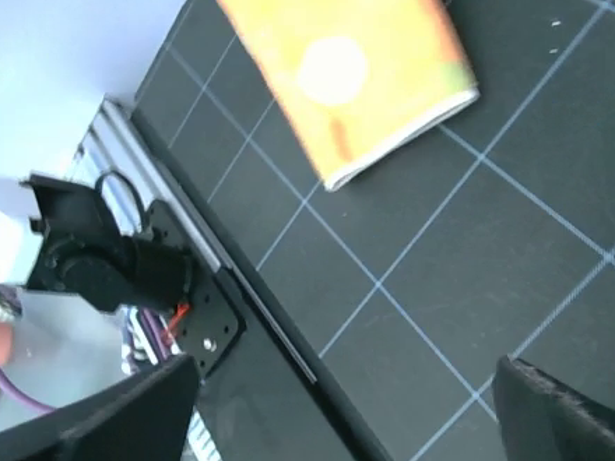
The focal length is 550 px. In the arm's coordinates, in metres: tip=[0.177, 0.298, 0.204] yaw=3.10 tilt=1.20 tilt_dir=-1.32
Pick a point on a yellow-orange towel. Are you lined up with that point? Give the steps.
Yellow-orange towel: pixel (355, 49)
Where the gripper would land if lowered vertically: (561, 401)
Gap right in the picture ≈ -0.102 m
Gap up in the picture ≈ 0.237 m
Picture right, in the arm's axes = (cos(yaw), sin(yaw)) = (cos(3.10), sin(3.10)) = (-0.999, 0.042)
Picture up, in the arm's axes = (-sin(yaw), cos(yaw)) = (-0.042, -0.999)
Move = gap right · picture right + gap up · picture up = -0.102 · (-0.999, 0.042) + 0.237 · (-0.042, -0.999) = (0.092, -0.241) m
New position = tip + move = (0.177, 0.298) + (0.092, -0.241) = (0.269, 0.057) m
Length of the move = √(0.092² + (-0.241)²) = 0.258 m
Lined up (within 0.02 m)? 0.258 ≥ 0.02, so no
